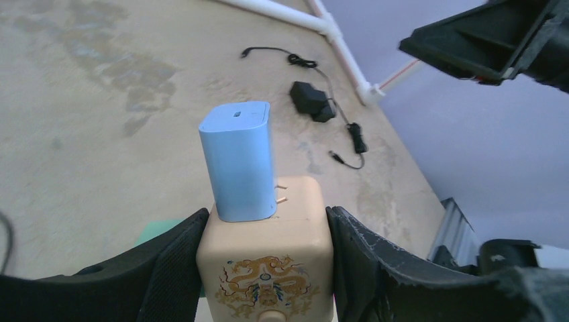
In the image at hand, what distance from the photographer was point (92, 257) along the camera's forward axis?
21.2 cm

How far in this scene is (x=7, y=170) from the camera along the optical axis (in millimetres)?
202

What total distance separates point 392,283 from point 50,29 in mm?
353

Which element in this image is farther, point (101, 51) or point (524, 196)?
point (524, 196)

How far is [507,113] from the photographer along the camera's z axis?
0.593 meters

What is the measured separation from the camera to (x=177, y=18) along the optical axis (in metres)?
0.384

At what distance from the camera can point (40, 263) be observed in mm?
192

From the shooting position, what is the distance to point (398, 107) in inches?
28.37

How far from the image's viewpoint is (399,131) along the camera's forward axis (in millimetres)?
736

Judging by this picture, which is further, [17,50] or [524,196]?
[524,196]

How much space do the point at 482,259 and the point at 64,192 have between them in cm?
51.0

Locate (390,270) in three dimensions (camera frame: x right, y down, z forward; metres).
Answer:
(0.026, 0.027, 0.073)

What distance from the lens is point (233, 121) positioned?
11.3 cm

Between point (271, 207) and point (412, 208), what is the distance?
0.528m

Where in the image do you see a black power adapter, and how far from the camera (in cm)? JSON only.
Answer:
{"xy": [311, 100], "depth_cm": 45.1}

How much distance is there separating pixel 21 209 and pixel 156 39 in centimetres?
23.4

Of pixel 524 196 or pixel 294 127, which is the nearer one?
pixel 294 127

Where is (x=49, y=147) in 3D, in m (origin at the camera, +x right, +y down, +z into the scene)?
(-0.189, -0.013, 0.225)
